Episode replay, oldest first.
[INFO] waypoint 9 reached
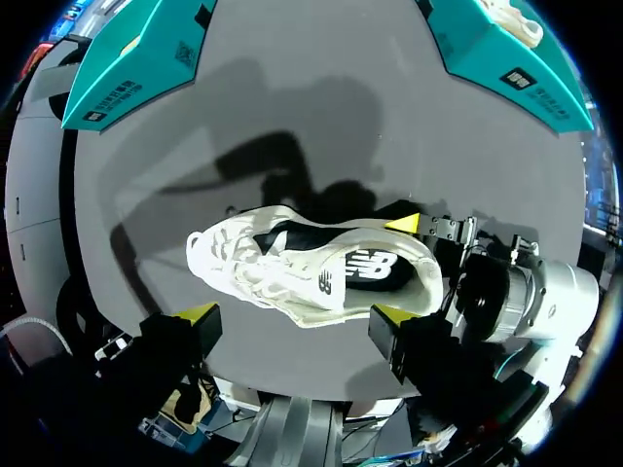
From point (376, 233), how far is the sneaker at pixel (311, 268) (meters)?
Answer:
approx 0.062 m
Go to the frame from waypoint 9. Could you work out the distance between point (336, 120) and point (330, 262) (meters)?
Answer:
0.177 m
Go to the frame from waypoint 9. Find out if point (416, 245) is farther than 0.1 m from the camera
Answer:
yes
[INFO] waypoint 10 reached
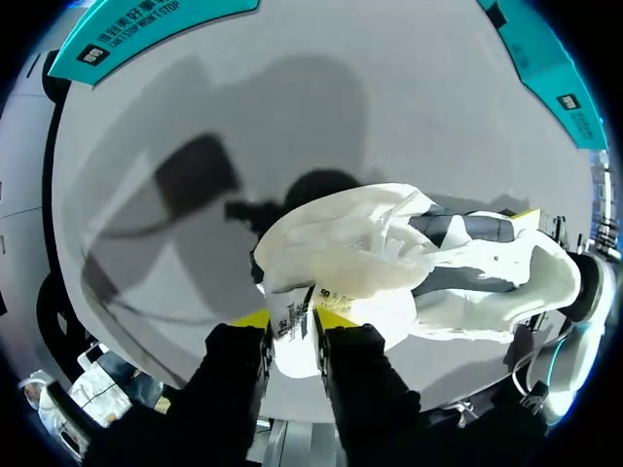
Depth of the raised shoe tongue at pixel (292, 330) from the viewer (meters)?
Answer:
I'd estimate 0.099 m.
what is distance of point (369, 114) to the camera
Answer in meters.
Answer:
0.153 m, roughly.
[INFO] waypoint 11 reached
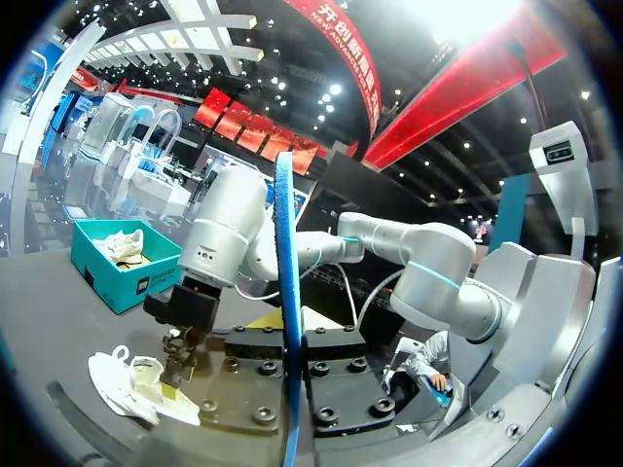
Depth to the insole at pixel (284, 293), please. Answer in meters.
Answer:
Estimated at 0.083 m.
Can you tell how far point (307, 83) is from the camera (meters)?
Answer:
About 4.093 m.
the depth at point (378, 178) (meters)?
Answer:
Point (378, 178) sits about 2.286 m away.
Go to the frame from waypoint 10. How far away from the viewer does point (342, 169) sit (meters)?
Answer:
That's 0.166 m.
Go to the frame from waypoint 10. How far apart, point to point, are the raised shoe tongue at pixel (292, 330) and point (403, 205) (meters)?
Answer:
It's about 0.121 m.
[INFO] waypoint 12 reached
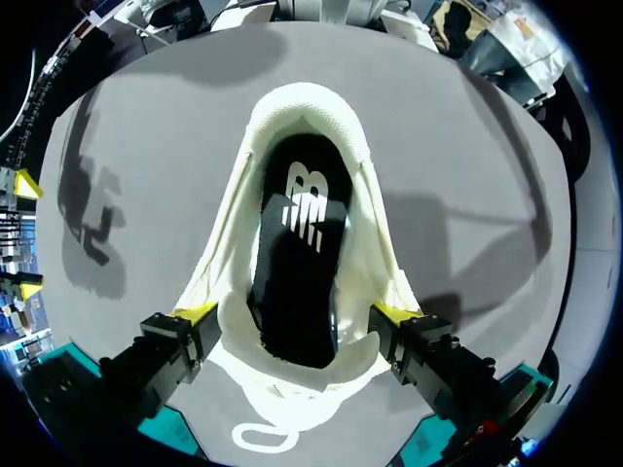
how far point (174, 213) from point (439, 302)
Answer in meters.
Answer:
Estimated: 0.307 m.
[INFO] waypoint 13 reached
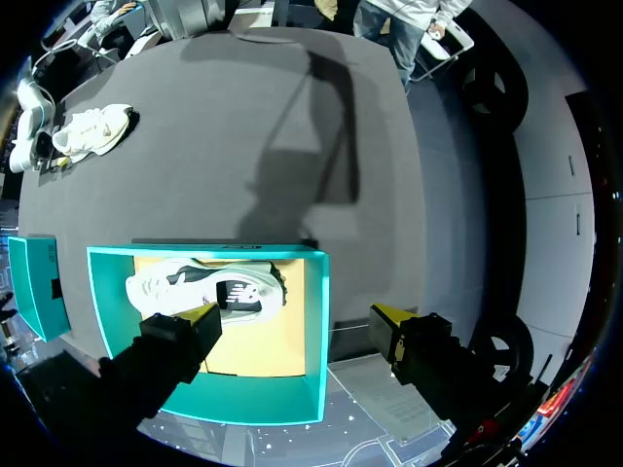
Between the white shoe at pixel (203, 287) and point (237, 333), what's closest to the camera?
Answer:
The white shoe at pixel (203, 287) is closest.
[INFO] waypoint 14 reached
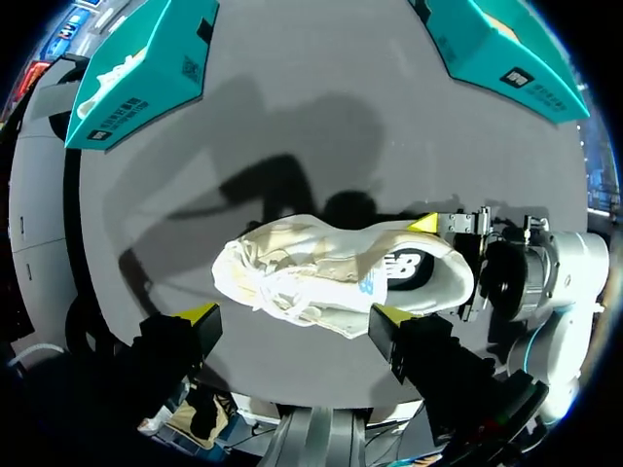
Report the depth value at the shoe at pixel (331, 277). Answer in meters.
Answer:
Somewhere near 0.166 m.
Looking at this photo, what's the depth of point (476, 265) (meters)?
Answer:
That's 0.165 m.
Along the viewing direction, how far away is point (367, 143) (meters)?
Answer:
Close to 0.231 m.
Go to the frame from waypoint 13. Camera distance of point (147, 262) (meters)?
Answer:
The depth is 0.319 m.
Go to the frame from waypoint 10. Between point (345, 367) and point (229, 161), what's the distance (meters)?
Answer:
Straight line: 0.178 m.
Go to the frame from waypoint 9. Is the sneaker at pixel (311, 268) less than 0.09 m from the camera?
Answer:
no
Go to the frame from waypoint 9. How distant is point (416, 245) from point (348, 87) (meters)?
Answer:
I get 0.209 m.
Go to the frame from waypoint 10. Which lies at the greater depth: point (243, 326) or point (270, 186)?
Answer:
Point (270, 186) is further away.
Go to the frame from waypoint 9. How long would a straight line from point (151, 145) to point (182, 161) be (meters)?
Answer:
Straight line: 0.096 m.
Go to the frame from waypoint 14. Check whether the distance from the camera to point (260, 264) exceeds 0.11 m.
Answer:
yes
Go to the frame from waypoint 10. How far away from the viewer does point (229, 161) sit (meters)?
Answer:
0.172 m or so.
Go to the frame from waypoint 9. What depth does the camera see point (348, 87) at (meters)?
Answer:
That's 0.212 m.
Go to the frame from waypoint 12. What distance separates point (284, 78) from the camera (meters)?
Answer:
0.184 m or so.
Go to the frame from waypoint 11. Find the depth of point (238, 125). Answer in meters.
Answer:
I'd estimate 5.426 m.
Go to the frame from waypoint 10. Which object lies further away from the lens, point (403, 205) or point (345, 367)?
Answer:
The farther one is point (403, 205).
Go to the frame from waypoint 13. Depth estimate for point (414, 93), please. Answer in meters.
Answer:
Depth: 1.299 m.
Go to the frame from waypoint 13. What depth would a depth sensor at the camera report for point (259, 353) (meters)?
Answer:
I'd estimate 0.354 m.
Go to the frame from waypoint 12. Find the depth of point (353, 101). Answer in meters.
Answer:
I'd estimate 0.186 m.
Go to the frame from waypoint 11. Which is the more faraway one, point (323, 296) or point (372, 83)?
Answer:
The farther one is point (372, 83).
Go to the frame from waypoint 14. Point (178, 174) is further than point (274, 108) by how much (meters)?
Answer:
By about 0.041 m.
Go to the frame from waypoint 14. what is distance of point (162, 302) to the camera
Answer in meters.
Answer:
Point (162, 302) sits about 0.340 m away.
